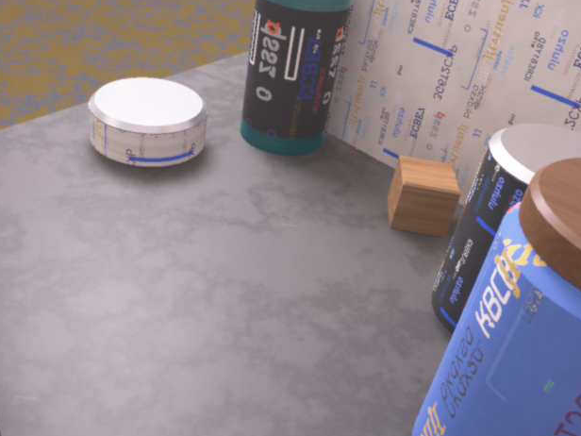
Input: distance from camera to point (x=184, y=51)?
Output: In this image, the depth of point (x=184, y=51) is roughly 227.4 centimeters.
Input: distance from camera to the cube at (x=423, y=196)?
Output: In this image, the depth of the cube at (x=423, y=196) is roughly 41.0 centimeters.
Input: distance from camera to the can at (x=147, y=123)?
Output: In this image, the depth of the can at (x=147, y=123) is roughly 42.3 centimeters.
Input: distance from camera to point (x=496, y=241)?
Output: In this image, the depth of point (x=496, y=241) is roughly 22.2 centimeters.
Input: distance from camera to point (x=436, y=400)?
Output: In this image, the depth of point (x=436, y=400) is roughly 25.7 centimeters.
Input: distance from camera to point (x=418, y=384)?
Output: In this image, the depth of point (x=418, y=384) is roughly 31.9 centimeters.
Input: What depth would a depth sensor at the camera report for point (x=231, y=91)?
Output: Along the camera's viewing axis, point (x=231, y=91) is 56.7 centimeters out.
